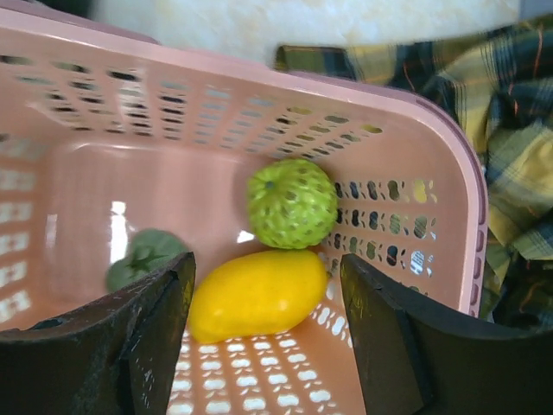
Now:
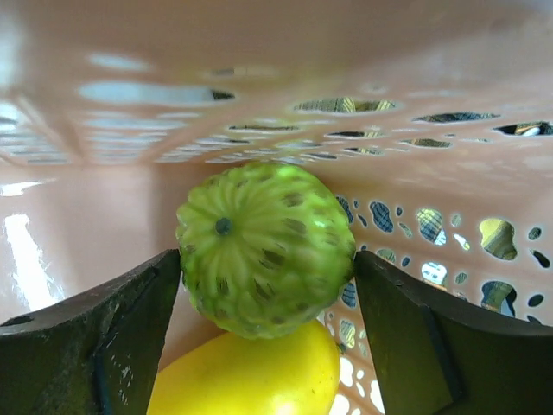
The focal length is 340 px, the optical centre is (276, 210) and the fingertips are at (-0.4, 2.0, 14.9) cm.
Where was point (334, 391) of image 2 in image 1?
[319, 298]
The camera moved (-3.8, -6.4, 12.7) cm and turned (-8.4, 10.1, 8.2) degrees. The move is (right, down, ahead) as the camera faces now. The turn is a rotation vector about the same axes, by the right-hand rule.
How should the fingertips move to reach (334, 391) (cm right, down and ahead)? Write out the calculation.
Match in image 1: (319, 298)
Lens distortion: small
Without the rotation = (319, 298) rotated by (8.4, -10.1, -8.2) degrees = (267, 243)
Shift in y = 243 - 391 = -148 px
Pixels from centre = 243 - 210 = 33 px
Depth = (focal length * move down - pixels from centre * move ahead) / shift = (340 * (-6.4) - 33 * 12.7) / (-148) = (-2176 - 419.1) / (-148) = -2595.1 / (-148) = 17.5 cm
Right of the camera ~ 3.1 cm
Down from the camera ~ 9.4 cm
Offset = (right, down, depth) - fingertips = (3.1, 9.4, 17.5) - (-0.4, 2.0, 14.9) = (3.5, 7.4, 2.6) cm
Between the fingers? no
